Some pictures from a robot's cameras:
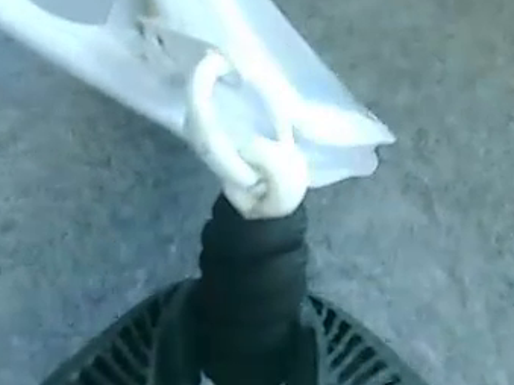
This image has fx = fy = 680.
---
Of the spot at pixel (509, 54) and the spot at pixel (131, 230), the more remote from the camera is the spot at pixel (509, 54).
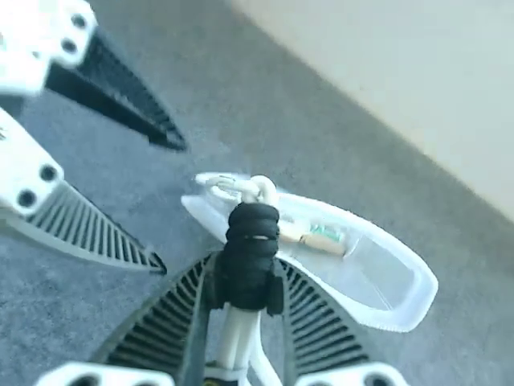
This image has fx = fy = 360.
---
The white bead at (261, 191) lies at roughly 11.9 centimeters from the camera.
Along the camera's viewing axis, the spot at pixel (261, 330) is 28.7 centimeters out.
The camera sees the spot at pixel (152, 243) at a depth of 29.8 centimeters.
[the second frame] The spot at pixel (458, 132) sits 50.3 centimeters from the camera.
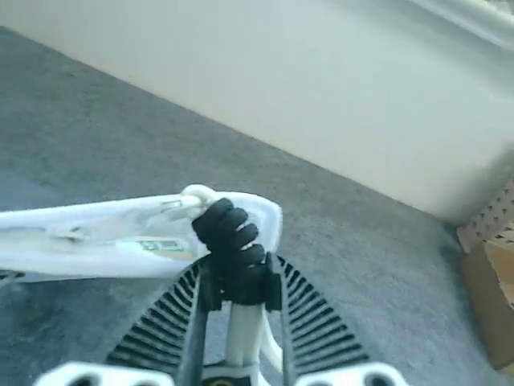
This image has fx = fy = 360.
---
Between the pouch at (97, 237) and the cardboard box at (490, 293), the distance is 46.9 centimeters.
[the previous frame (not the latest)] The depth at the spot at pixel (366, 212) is 41.3 centimeters.
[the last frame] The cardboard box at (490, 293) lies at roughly 44.9 centimeters from the camera.
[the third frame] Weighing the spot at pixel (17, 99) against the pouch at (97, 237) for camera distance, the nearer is the pouch at (97, 237).
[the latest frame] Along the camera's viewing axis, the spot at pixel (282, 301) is 10.0 centimeters out.
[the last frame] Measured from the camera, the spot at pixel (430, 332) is 38.5 centimeters away.
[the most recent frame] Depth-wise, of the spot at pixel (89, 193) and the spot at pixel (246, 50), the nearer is the spot at pixel (89, 193).
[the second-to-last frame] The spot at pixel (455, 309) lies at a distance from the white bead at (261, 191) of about 34.2 centimeters.
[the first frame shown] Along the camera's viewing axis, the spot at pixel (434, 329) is 25.8 centimeters out.
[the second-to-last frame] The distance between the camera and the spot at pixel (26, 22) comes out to 11.3 centimeters.
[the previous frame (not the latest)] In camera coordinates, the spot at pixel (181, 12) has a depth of 51.7 centimeters.
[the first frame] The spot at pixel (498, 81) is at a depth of 36.2 centimeters.
